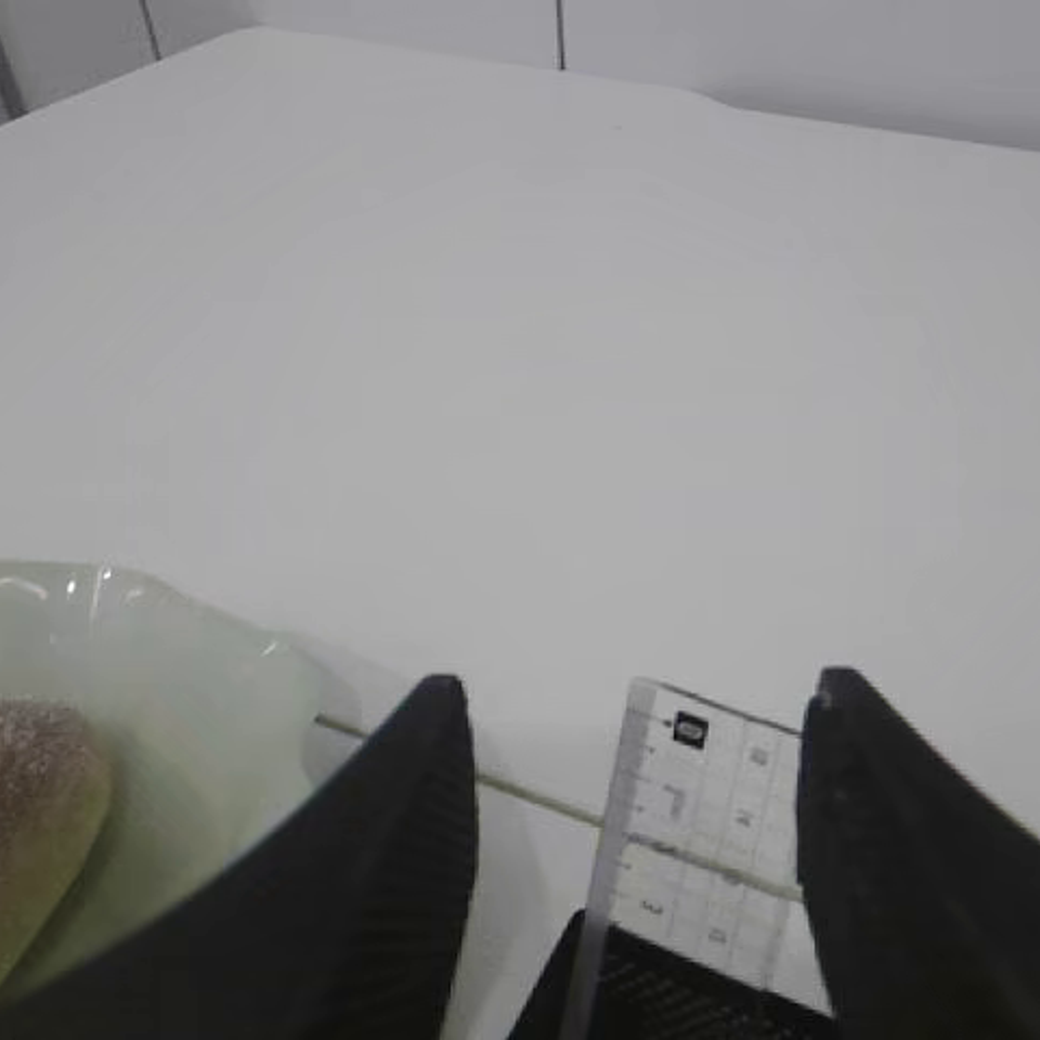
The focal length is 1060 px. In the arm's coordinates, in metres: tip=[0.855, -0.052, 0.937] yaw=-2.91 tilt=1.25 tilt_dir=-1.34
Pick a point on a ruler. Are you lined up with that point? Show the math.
Ruler: pixel (694, 854)
Going straight down, the gripper lands at: (631, 931)
Offset right in the picture ≈ 0.010 m
Offset up in the picture ≈ 0.006 m
Picture right, in the arm's axes = (cos(yaw), sin(yaw)) = (cos(-2.91), sin(-2.91)) = (-0.973, -0.230)
Picture up, in the arm's axes = (-sin(yaw), cos(yaw)) = (0.230, -0.973)
Move = offset right × picture right + offset up × picture up = 0.010 × (-0.973, -0.230) + 0.006 × (0.230, -0.973) = (-0.008, -0.008) m
Target = tip + move = (0.855, -0.052) + (-0.008, -0.008) = (0.847, -0.060) m
Distance to move = √((-0.008)² + (-0.008)²) = 0.011 m
Lined up (within 0.02 m)? 0.011 < 0.02, so yes
